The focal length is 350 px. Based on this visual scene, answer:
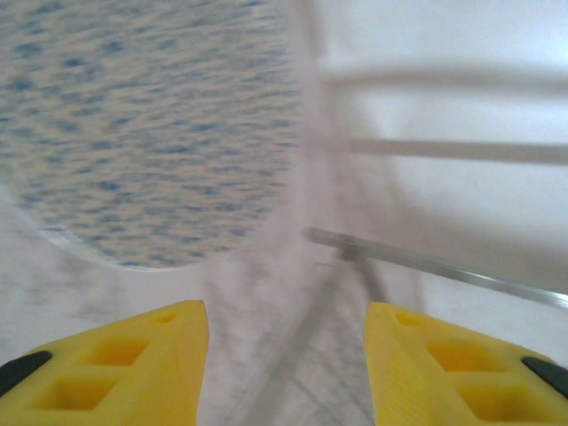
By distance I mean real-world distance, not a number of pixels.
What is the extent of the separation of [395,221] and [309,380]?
262 mm

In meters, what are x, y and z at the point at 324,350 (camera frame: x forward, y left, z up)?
(0.505, -0.061, -0.202)

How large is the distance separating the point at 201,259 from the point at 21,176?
5.53 inches

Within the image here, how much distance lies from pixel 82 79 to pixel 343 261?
30.7cm

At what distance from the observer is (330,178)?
46.1 centimetres

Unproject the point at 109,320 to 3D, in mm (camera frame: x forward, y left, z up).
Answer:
(262, 132, -83)

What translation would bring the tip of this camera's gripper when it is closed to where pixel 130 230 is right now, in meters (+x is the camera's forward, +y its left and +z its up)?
(0.150, 0.109, 0.016)

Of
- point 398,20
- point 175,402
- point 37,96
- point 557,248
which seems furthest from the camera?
point 557,248

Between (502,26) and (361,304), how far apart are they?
1.243 feet

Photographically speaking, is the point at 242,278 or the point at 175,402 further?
the point at 242,278

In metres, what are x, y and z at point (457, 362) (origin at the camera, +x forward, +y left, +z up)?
(0.071, -0.036, -0.031)

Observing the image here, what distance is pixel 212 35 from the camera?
0.276 metres

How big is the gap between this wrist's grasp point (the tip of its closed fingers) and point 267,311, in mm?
317

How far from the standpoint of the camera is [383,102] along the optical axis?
402mm

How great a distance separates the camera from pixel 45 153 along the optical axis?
201mm

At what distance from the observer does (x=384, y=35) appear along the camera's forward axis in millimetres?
350

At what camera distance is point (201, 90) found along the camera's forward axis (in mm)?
276

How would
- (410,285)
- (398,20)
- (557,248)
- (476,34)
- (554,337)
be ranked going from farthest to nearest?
(410,285) > (554,337) > (557,248) > (398,20) > (476,34)

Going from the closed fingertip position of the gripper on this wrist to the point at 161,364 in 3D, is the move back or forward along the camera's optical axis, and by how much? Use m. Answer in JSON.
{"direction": "back", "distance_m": 0.032}

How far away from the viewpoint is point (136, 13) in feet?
0.752

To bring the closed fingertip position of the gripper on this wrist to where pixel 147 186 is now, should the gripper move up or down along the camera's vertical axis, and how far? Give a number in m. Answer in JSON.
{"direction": "up", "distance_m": 0.048}

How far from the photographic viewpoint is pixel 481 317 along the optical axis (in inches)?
22.00

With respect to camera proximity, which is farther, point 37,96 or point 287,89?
point 287,89

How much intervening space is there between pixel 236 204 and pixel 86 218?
0.423 ft

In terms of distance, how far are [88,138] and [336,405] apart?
0.538 meters

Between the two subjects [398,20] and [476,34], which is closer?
[476,34]

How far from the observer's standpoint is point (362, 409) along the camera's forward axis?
63.9 cm
